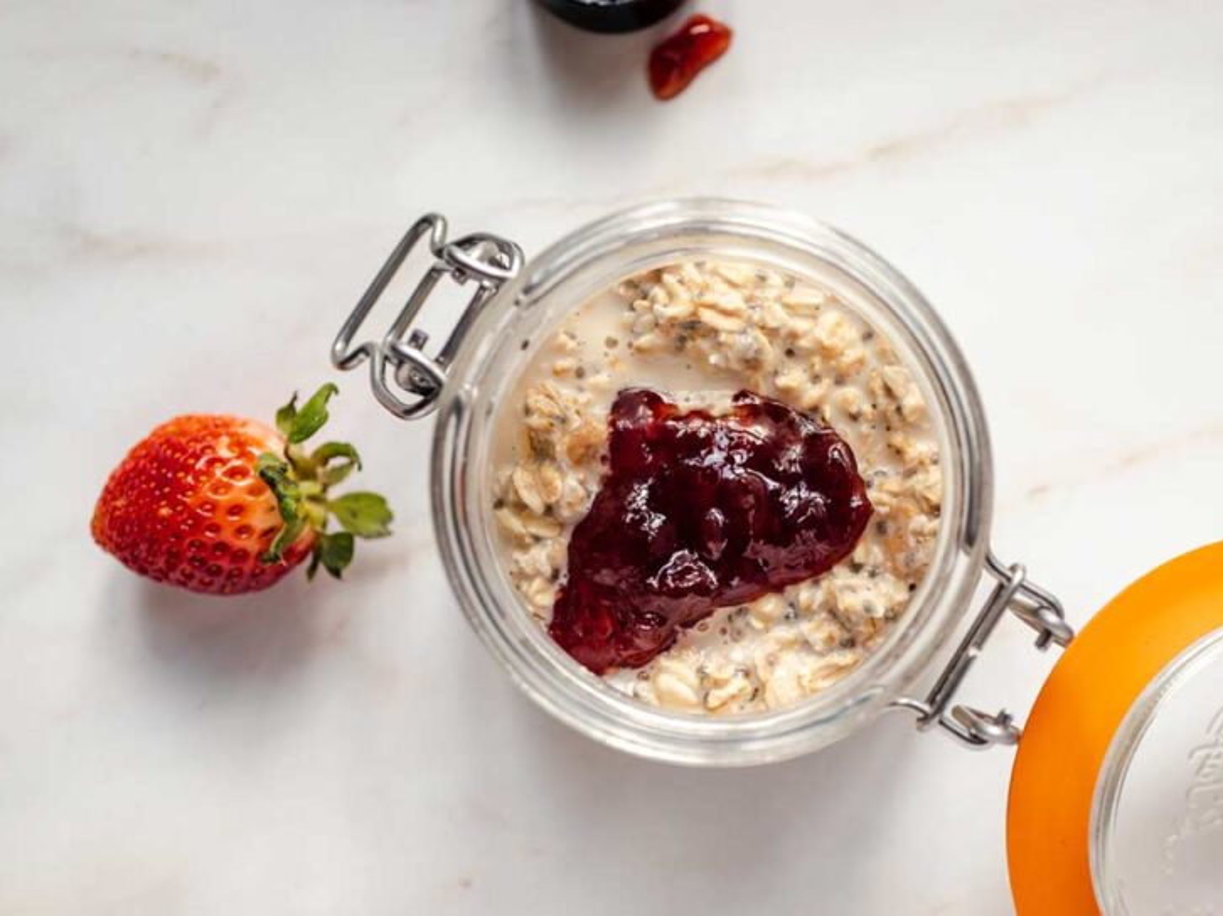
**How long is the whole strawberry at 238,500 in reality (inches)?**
It comes to about 2.1 inches.

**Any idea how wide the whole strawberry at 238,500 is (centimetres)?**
The whole strawberry at 238,500: about 3.2 centimetres.

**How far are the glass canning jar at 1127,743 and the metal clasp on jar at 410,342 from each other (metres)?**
I'd say 0.144 metres.

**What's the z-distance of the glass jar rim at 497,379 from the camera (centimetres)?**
Somewhere near 41.2 centimetres.

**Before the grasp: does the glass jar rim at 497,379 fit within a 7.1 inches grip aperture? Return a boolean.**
true

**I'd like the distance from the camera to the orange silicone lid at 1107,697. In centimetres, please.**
Around 41.2 centimetres.

